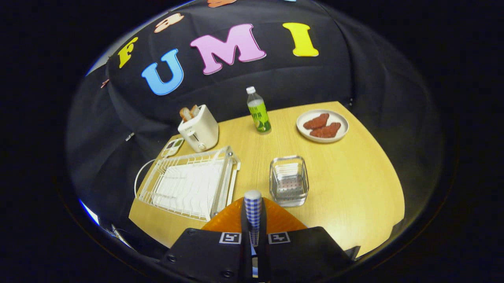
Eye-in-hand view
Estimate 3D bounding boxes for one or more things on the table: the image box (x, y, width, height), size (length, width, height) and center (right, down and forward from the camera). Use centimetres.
metal wire basket: [270, 156, 39, 51], [17.6, 8.7, 7.6], [9.0, 9.0, 29.4] cm

